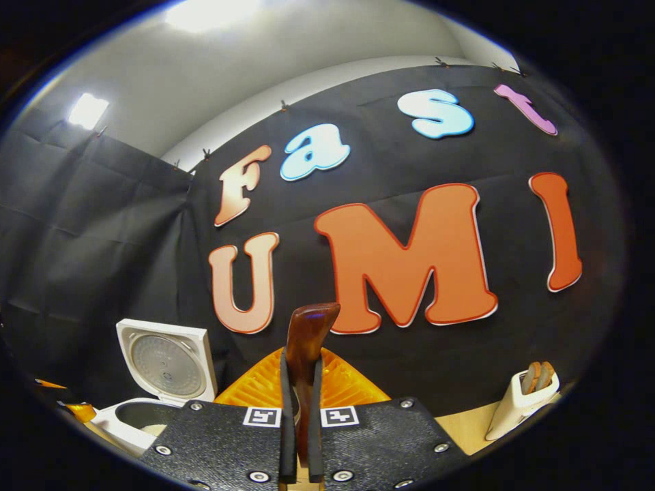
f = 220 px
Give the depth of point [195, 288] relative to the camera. The depth is 66.7 cm.
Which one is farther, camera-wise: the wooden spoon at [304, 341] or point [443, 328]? Point [443, 328] lies farther out.
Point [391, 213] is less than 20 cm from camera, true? No
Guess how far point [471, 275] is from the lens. That's 34.1 cm.
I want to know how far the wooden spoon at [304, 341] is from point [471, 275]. Estimated: 36.9 cm.
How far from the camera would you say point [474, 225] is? Estimated at 35.5 cm.
